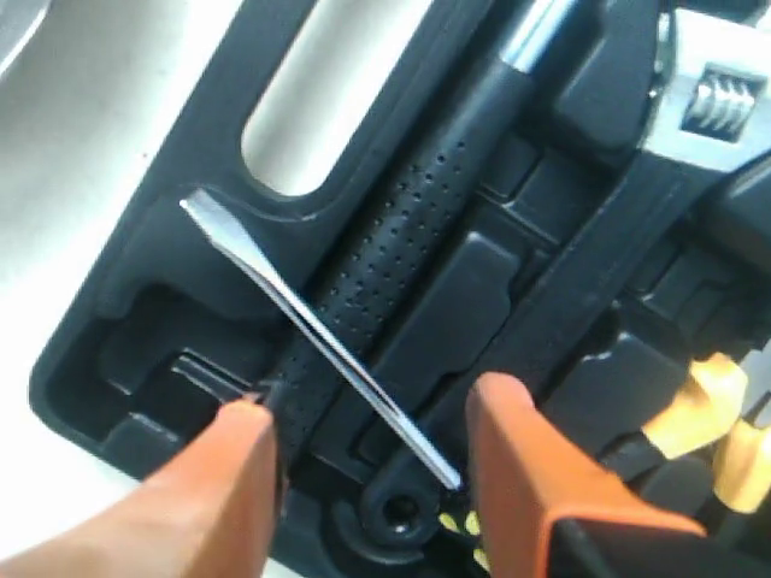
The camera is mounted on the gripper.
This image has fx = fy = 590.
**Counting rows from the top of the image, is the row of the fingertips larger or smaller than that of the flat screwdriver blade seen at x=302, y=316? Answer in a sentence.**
The row number is larger for the fingertips.

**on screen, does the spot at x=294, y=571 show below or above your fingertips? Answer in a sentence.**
The spot at x=294, y=571 appears below the fingertips in the camera image.

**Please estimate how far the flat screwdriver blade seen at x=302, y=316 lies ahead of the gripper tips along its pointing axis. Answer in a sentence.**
The flat screwdriver blade seen at x=302, y=316 lies ahead of the gripper tips, along the gripper axis, by 2.5 centimeters.

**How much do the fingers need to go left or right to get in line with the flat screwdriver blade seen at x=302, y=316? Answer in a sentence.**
For the fingers to line up with the flat screwdriver blade seen at x=302, y=316, the hand should shift 1.8 centimeters to the left.

